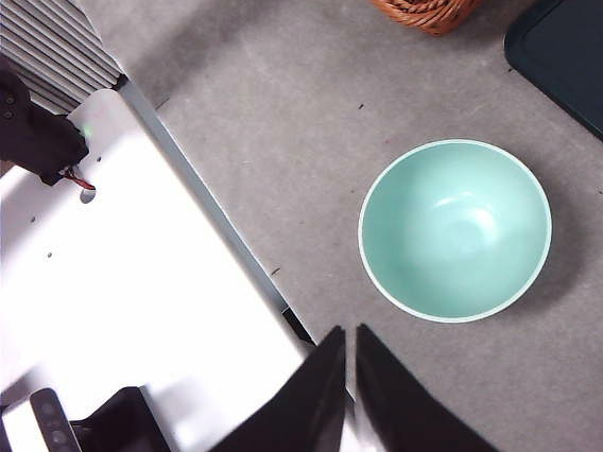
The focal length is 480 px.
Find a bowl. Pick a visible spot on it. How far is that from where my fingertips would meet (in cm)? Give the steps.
Where the fingertips would meet: at (352, 341), depth ~ 12.3 cm
Bowl: at (455, 229), depth ~ 35.3 cm
Ahead = object depth - fingertip depth = 35.3 - 12.3 = 23.0 cm
Right of the fingertips ~ 7.8 cm
Down from the fingertips ~ -2.7 cm
Total distance = sqrt(ahead**2 + right**2 + down**2) = sqrt(23.0**2 + 7.8**2 + (-2.7)**2) = 24.4 cm
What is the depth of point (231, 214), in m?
0.420
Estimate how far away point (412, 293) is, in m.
0.331
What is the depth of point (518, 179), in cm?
30.8
